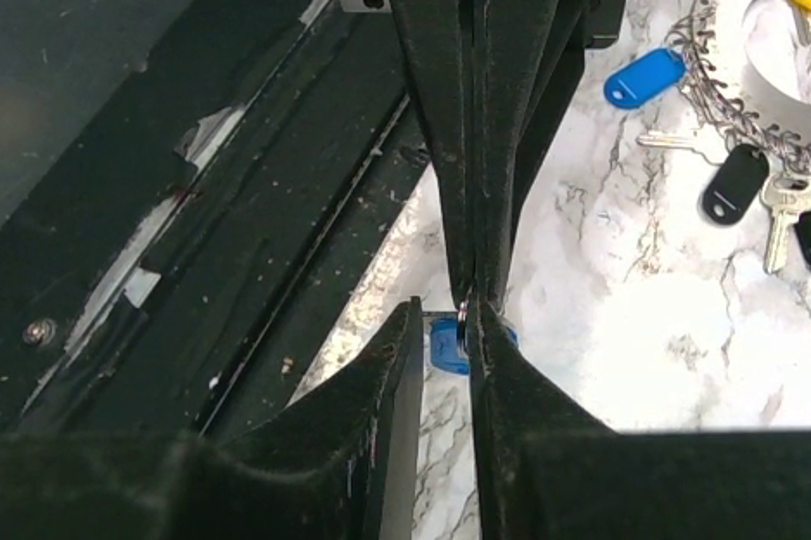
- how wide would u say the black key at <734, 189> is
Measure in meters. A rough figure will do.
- I'd estimate 0.02 meters.
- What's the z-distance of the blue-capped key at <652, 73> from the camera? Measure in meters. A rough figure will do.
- 0.35 meters.
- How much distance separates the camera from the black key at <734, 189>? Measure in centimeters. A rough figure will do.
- It's about 32 centimeters away.
